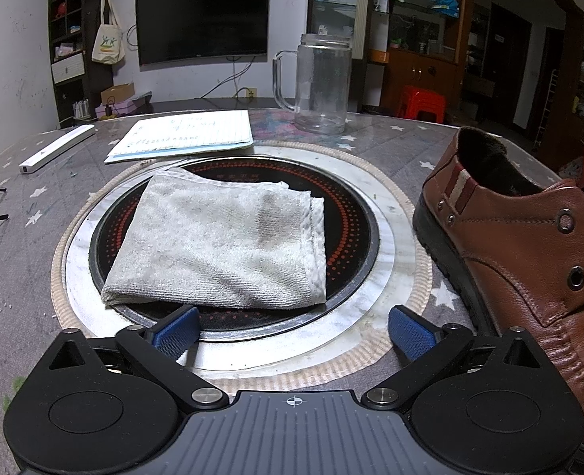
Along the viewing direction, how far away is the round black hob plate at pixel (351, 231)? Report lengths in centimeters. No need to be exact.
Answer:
The depth is 23 centimeters.
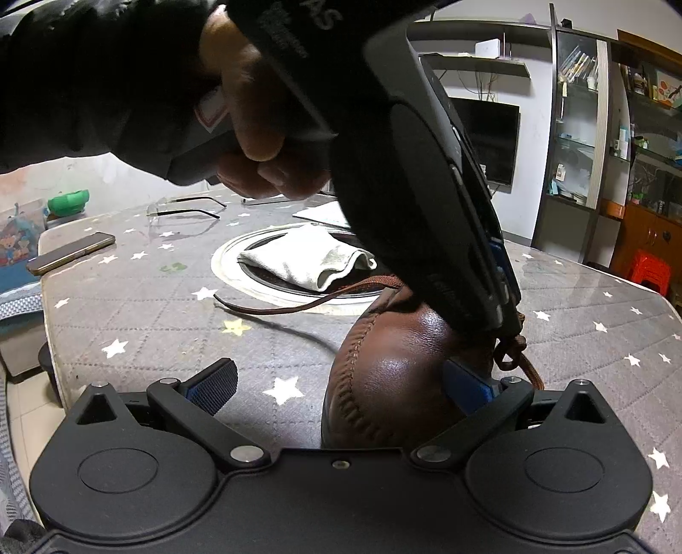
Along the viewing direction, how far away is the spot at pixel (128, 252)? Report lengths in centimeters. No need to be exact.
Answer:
The depth is 41 centimeters.
